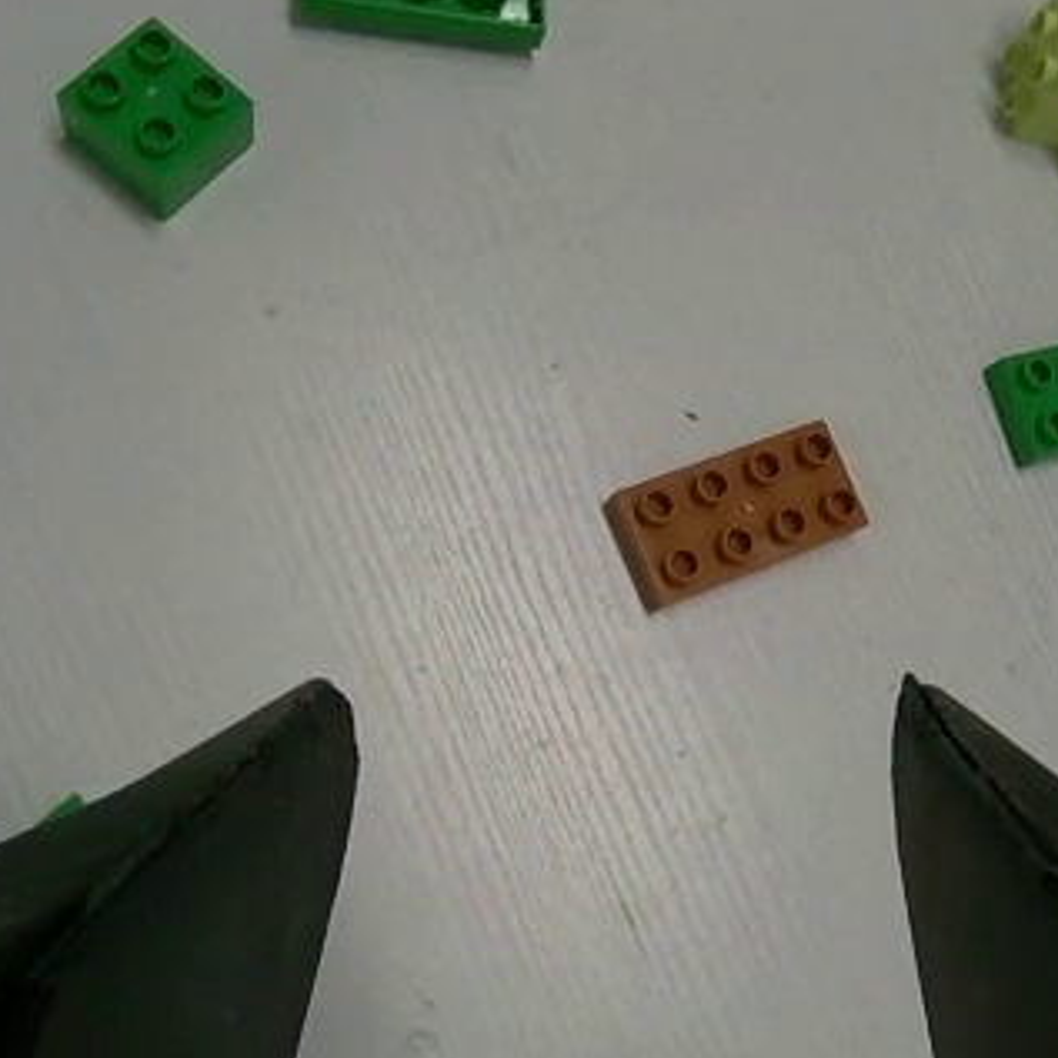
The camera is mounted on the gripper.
> In the picture, is moving to the dark green brick located at (151, 115) from the centre a move towards or away from the left edge?
towards
> To push the dark green brick located at (151, 115) toward the orange lego located at (722, 518), which side of the dark green brick located at (151, 115) does my hand go on, left or right, from the camera's view?
left
> For someone being photographed and looking back at this camera, is the orange lego located at (722, 518) on their right or left?
left
> In standard image coordinates, where y grows downward, which of the orange lego located at (722, 518) or the dark green brick located at (151, 115) has the smaller y value?
the dark green brick
